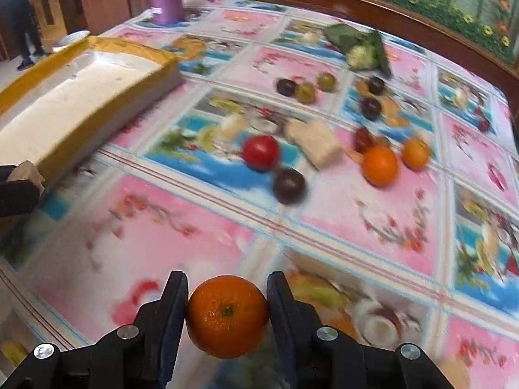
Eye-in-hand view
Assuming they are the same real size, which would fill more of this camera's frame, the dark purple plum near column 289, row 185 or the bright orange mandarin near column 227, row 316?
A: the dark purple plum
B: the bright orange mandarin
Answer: B
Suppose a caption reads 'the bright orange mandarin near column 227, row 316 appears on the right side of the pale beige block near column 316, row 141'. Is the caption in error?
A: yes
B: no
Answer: A
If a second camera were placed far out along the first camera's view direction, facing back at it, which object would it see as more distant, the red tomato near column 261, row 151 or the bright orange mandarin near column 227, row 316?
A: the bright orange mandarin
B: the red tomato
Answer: A
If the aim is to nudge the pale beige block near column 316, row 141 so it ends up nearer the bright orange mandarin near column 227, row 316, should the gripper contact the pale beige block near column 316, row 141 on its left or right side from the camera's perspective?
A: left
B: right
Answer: B
